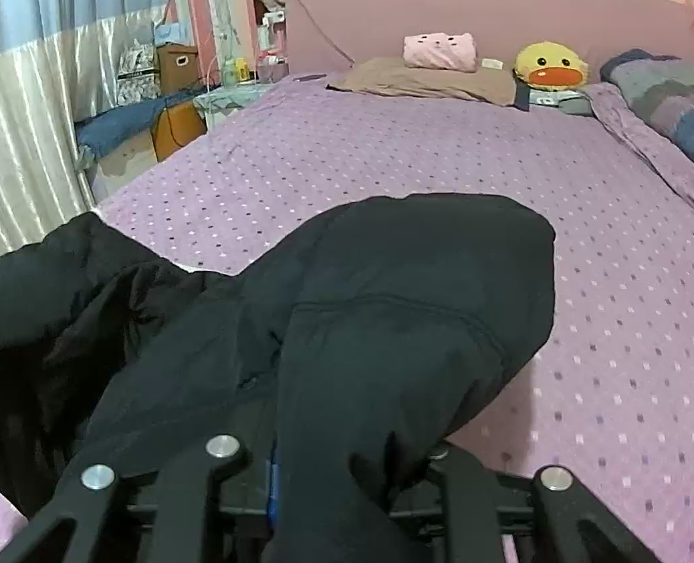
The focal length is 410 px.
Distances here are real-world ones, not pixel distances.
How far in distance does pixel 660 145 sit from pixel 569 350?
869mm

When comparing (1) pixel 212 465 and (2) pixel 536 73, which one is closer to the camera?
(1) pixel 212 465

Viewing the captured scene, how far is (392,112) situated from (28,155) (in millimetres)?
1394

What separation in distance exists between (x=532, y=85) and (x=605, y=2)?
592 millimetres

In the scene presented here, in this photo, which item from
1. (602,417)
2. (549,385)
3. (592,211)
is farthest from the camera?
(592,211)

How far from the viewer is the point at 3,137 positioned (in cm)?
106.4

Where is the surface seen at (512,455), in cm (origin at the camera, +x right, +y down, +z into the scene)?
(15.5, 16.3, 34.0)

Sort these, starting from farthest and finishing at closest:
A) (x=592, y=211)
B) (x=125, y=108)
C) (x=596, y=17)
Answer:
1. (x=125, y=108)
2. (x=596, y=17)
3. (x=592, y=211)

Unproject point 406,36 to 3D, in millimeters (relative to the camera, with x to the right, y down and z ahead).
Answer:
(270, -1045, 1535)

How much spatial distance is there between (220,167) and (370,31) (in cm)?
113.3

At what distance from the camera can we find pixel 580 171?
82.9cm

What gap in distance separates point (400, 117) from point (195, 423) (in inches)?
46.51

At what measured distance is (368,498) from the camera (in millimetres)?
74

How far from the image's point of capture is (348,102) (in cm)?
130.3

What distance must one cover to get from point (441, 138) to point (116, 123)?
4.805ft

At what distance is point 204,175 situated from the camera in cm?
88.8

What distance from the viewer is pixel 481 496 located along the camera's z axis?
2.54 inches

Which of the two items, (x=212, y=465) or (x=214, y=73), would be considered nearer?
(x=212, y=465)

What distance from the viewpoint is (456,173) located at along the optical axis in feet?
2.698

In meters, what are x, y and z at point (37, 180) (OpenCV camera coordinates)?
(-1.242, -0.394, 1.285)

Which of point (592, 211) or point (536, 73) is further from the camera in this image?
point (536, 73)

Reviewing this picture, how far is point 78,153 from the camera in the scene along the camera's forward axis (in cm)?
144.3

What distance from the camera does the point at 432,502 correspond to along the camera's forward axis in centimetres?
7.0
